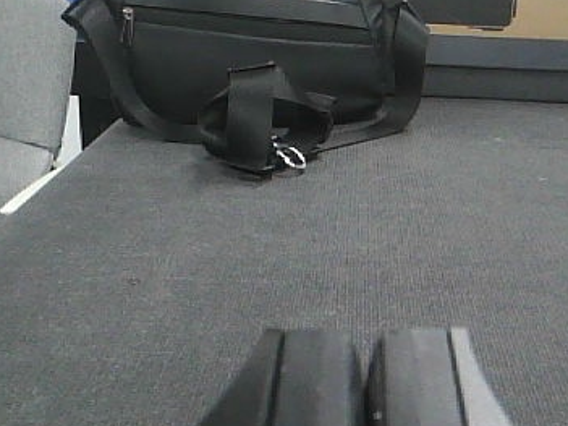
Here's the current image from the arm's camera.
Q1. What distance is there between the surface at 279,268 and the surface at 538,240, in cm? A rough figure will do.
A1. 18 centimetres

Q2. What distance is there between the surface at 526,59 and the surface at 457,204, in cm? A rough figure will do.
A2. 35 centimetres

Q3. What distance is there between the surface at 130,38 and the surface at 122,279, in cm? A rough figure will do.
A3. 35 centimetres

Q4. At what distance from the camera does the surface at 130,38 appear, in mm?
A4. 768 millimetres

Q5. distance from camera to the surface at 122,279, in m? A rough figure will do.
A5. 0.50 metres

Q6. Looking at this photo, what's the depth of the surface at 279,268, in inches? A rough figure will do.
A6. 20 inches

